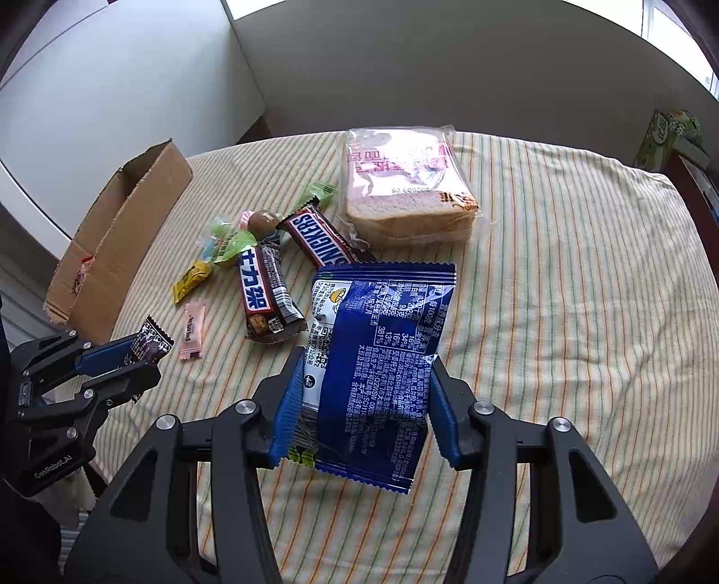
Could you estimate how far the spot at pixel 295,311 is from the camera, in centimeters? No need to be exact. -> 17
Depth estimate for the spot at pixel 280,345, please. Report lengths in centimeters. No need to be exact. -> 17
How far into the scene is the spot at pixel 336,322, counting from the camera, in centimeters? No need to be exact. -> 11
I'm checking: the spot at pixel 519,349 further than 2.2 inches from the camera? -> Yes
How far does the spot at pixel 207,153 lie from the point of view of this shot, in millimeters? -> 327
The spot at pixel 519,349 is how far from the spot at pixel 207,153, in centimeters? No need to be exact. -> 43
